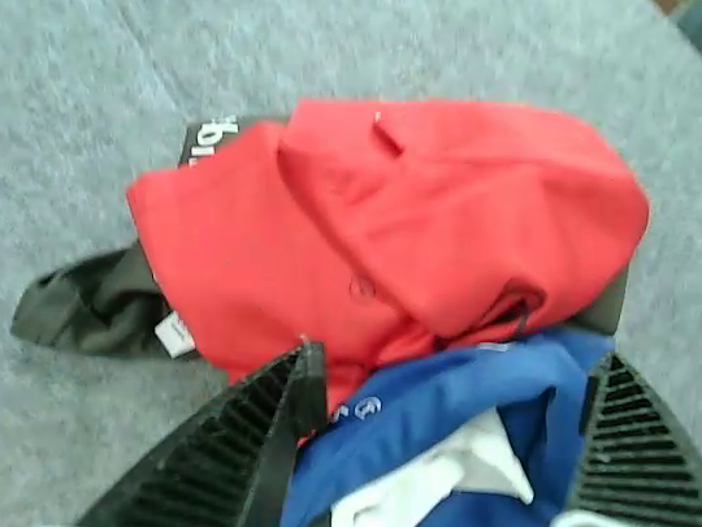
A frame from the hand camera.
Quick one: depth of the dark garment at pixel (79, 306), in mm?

266

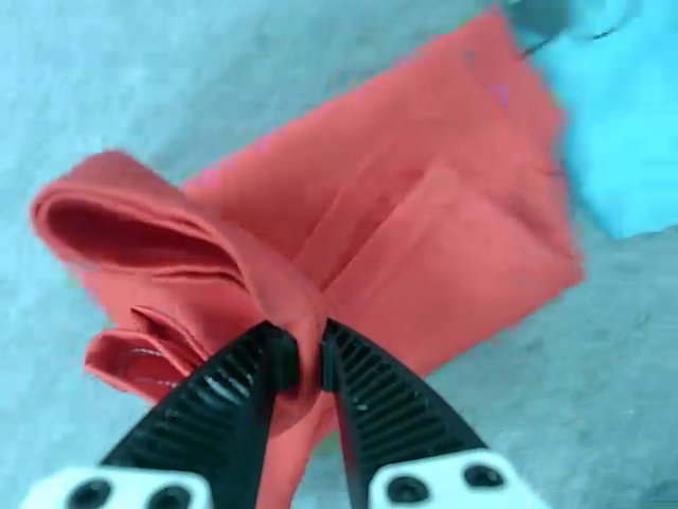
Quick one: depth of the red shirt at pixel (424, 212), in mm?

205

